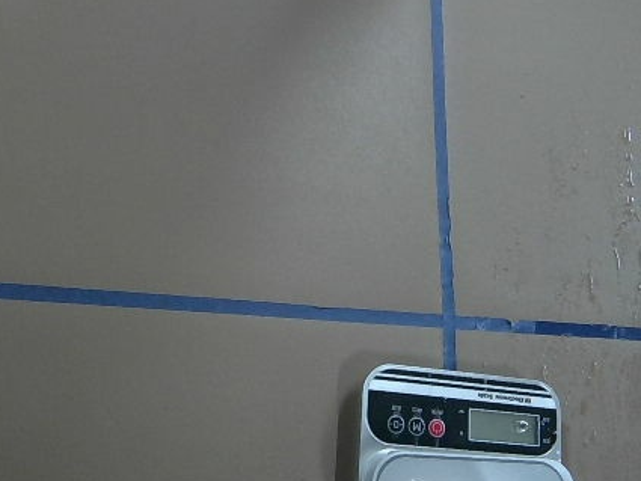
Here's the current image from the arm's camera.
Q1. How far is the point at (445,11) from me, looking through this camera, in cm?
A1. 57.5 centimetres

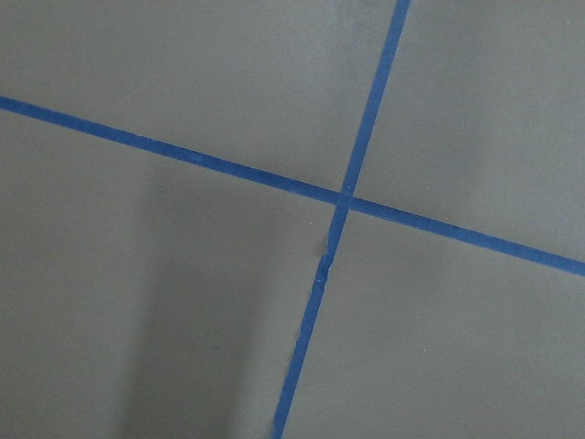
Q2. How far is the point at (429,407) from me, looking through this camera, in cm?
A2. 32.7 centimetres

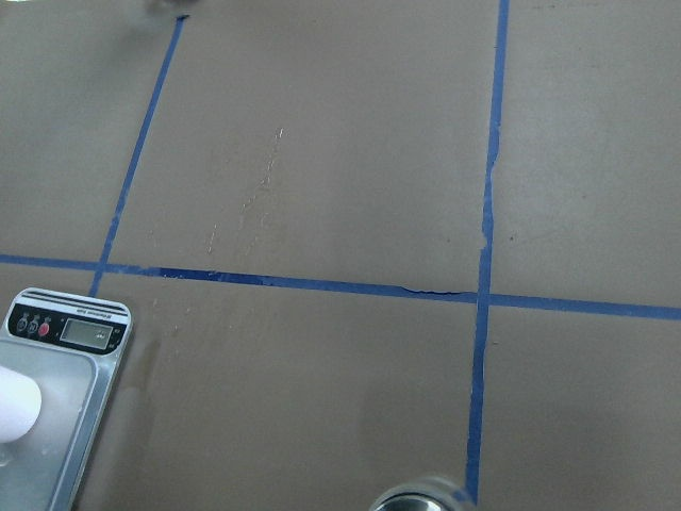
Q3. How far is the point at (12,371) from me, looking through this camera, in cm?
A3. 41.7 centimetres

